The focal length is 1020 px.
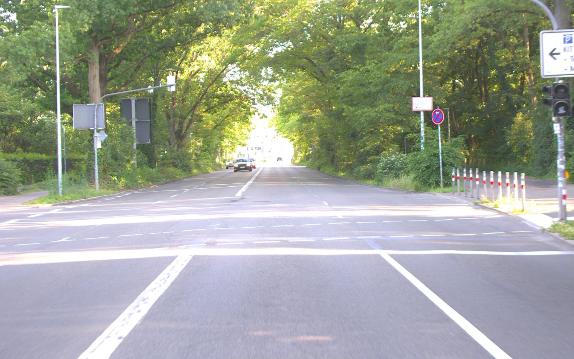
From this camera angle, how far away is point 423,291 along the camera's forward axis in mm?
11721

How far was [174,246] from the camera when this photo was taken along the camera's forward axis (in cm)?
1805

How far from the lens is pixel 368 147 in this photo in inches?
2473

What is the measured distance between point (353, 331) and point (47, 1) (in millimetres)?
60553

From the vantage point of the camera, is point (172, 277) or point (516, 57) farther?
point (516, 57)

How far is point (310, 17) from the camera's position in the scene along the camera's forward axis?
6572cm

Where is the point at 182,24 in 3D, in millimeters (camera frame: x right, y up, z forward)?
(-5853, 8548, 58302)

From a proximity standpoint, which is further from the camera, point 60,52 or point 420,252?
point 60,52

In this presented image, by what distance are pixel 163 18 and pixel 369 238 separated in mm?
44122

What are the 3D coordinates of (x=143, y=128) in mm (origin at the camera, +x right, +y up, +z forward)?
(-8826, 2950, 63853)

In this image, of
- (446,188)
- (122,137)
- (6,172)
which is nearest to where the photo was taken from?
(446,188)

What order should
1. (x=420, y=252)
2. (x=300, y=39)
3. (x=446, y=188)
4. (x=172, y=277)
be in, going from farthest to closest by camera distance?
(x=300, y=39) → (x=446, y=188) → (x=420, y=252) → (x=172, y=277)

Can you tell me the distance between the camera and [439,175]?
4122 centimetres

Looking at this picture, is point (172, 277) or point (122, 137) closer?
point (172, 277)

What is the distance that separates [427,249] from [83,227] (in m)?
11.1

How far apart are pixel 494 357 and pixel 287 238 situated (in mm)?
11328

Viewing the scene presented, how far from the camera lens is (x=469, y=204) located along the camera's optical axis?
1233 inches

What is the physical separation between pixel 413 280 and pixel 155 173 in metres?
54.2

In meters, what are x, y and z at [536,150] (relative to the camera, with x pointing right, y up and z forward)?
(13.99, 1.42, 57.06)

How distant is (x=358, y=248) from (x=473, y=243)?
241 cm

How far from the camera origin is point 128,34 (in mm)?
53592

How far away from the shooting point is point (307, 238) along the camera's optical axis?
62.7 feet

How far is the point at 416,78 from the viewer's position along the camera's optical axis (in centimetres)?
5677
